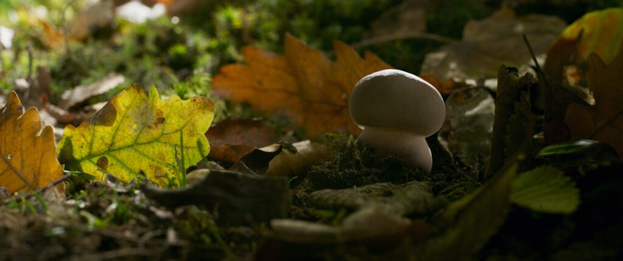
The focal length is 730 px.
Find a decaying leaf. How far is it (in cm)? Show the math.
Position in the image: (300, 83)
Opposite edges: (213, 80), (390, 67)
Apparent span = √((390 − 213)² + (80 − 67)²) = 177 px
Physical span ≈ 11.6 cm
Distance from the camera = focal length × physical span ÷ apparent span = 730 × 11.6 ÷ 177 = 47.8 cm
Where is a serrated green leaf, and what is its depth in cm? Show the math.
Position in the image: (140, 137)
Opposite edges: (58, 151), (208, 126)
Apparent span = √((208 − 58)² + (151 − 126)²) = 152 px
Physical span ≈ 7.2 cm
Distance from the camera = focal length × physical span ÷ apparent span = 730 × 7.2 ÷ 152 = 34.6 cm
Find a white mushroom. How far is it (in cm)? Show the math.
Position in the image: (396, 114)
Opposite edges: (364, 77), (432, 165)
Apparent span = √((432 − 364)² + (165 − 77)²) = 111 px
Physical span ≈ 5.3 cm
Distance from the camera = focal length × physical span ÷ apparent span = 730 × 5.3 ÷ 111 = 34.9 cm
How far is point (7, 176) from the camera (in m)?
0.329
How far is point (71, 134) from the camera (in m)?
0.350
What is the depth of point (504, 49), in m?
0.544
